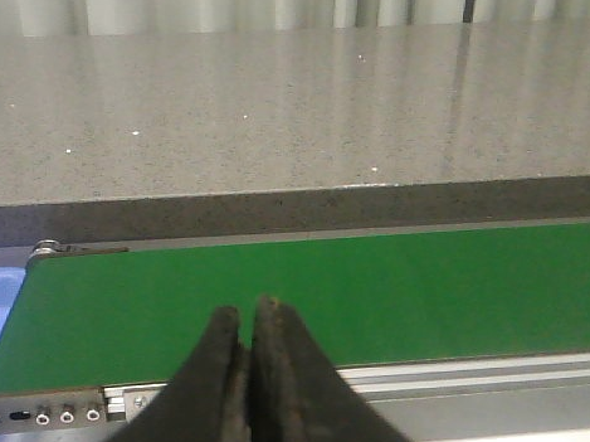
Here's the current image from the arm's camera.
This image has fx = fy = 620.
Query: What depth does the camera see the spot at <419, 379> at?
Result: 15.5 inches
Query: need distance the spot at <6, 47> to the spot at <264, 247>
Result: 28.9 inches
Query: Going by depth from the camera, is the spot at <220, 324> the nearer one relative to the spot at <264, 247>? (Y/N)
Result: Y
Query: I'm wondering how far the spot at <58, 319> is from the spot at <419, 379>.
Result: 9.5 inches
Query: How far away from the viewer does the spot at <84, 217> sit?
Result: 20.5 inches
